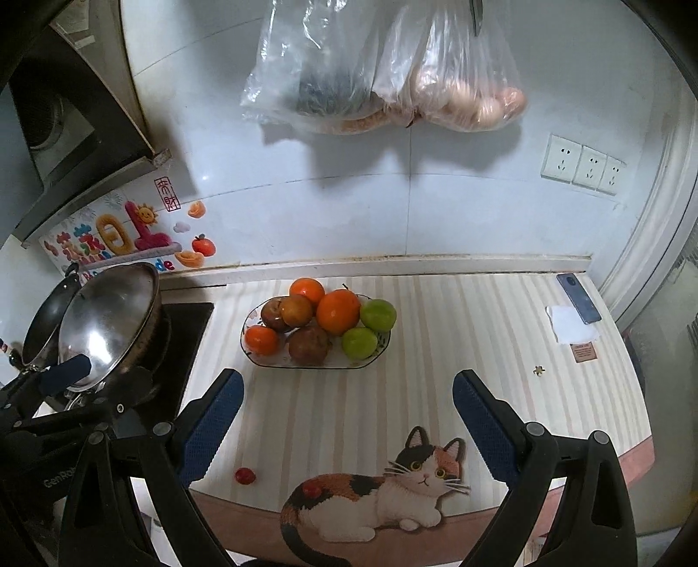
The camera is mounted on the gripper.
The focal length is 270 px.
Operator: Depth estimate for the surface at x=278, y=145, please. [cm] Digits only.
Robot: 38.3
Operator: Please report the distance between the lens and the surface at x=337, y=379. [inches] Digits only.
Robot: 17.5
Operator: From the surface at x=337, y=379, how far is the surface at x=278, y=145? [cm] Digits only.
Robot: 40.6
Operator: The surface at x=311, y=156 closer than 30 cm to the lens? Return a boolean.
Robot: false
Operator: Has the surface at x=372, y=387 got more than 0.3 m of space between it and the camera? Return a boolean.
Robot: true
